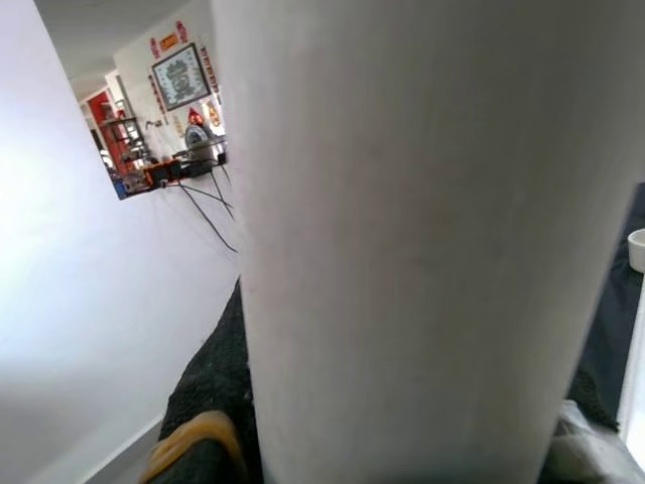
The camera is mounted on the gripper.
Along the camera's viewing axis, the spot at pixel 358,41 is 4.0 cm out.
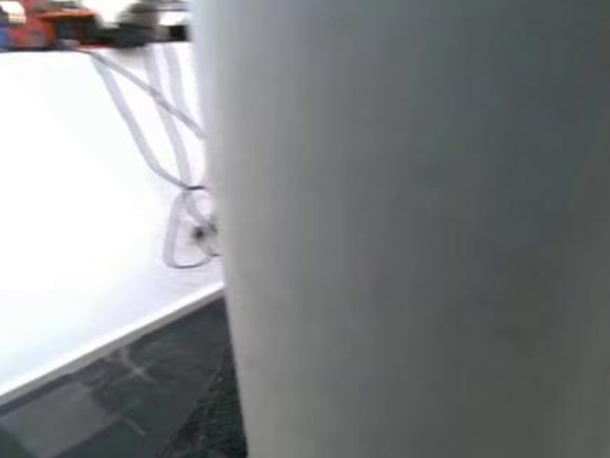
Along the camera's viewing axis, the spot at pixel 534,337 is 4.6 cm out.
